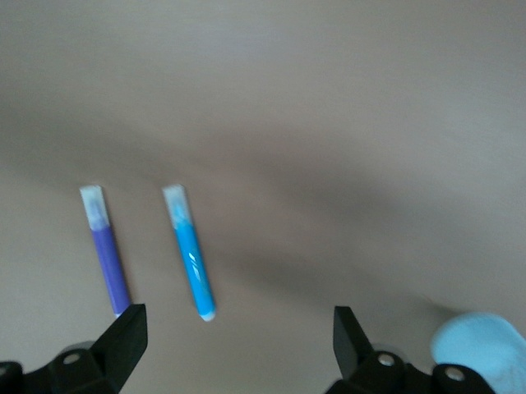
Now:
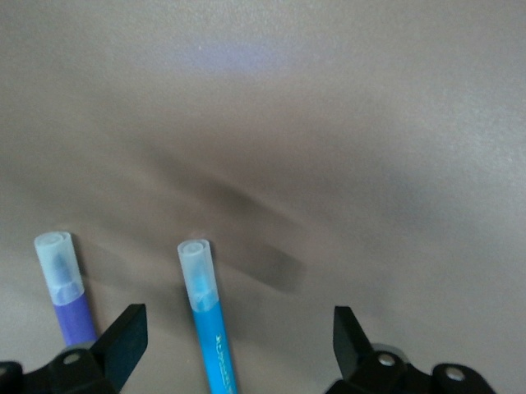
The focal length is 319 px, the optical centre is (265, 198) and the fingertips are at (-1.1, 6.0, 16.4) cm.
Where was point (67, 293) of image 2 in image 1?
[99, 223]
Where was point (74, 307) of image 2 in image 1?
[104, 233]
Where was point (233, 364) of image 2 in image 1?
[205, 268]
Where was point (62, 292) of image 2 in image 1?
[95, 222]
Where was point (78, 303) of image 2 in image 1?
[106, 231]
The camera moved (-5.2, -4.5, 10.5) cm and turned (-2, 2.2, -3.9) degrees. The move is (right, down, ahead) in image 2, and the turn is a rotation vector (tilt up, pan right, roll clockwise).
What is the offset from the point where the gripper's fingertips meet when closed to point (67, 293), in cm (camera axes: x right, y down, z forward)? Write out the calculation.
In image 1: (99, 223)
Lens distortion: small
Corrected for the turn = (99, 223) rotated by (2, -2.2, 3.9) degrees = (82, 200)
Parallax in y = 200 − 293 = -93 px
Pixels from centre = 200 − 198 = 2 px
Depth = (focal length × move down − pixels from centre × move ahead) ÷ parallax = (319 × (-4.5) − 2 × 10.5) ÷ (-93) = (-1435.5 − 21) ÷ (-93) = -1456.5 ÷ (-93) = 15.7 cm
Right of the camera = (x − centre x) × depth ÷ focal length = (67 − 265) × 15.7 ÷ 319 = -9.7 cm
Down from the camera = (y − centre y) × depth ÷ focal length = (293 − 198) × 15.7 ÷ 319 = 4.7 cm
From the fingertips = (right, down, depth) − fingertips = (-9.7, 4.7, 15.7) − (-1.1, 6.0, 16.4) = (-8.6, -1.3, -0.7) cm
Between the fingers? no
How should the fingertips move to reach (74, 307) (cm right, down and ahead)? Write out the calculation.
In image 1: (104, 233)
Lens distortion: small
Corrected for the turn = (104, 233) rotated by (2, -2.2, 3.9) degrees = (87, 211)
Parallax in y = 211 − 307 = -96 px
Pixels from centre = 211 − 198 = 13 px
Depth = (focal length × move down − pixels from centre × move ahead) ÷ parallax = (319 × (-4.5) − 13 × 10.5) ÷ (-96) = (-1435.5 − 136.5) ÷ (-96) = -1572 ÷ (-96) = 16.4 cm
Right of the camera = (x − centre x) × depth ÷ focal length = (74 − 265) × 16.4 ÷ 319 = -9.8 cm
Down from the camera = (y − centre y) × depth ÷ focal length = (307 − 198) × 16.4 ÷ 319 = 5.6 cm
From the fingertips = (right, down, depth) − fingertips = (-9.8, 5.6, 16.4) − (-1.1, 6.0, 16.4) = (-8.7, -0.4, 0.0) cm
Between the fingers? no
